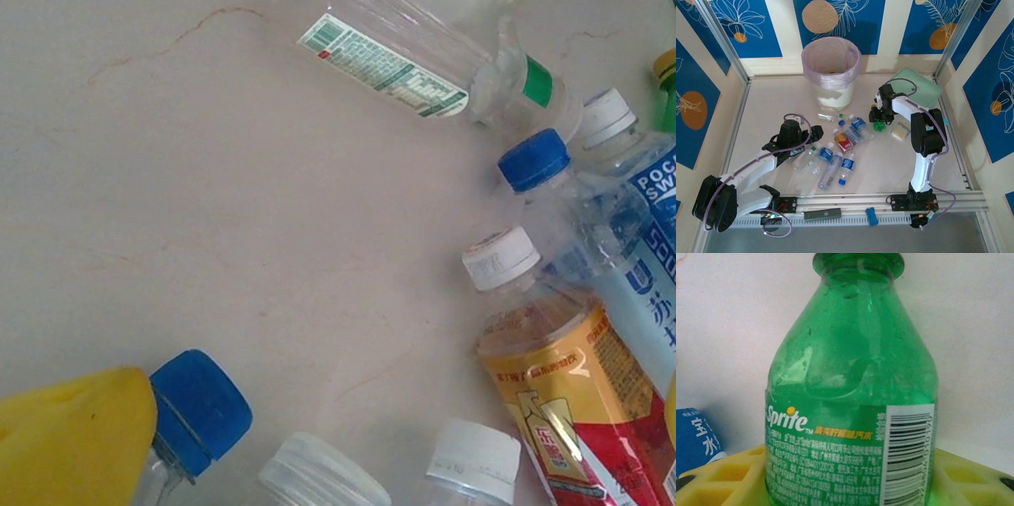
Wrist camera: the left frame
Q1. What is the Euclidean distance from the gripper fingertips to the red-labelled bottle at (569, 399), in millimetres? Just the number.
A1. 130

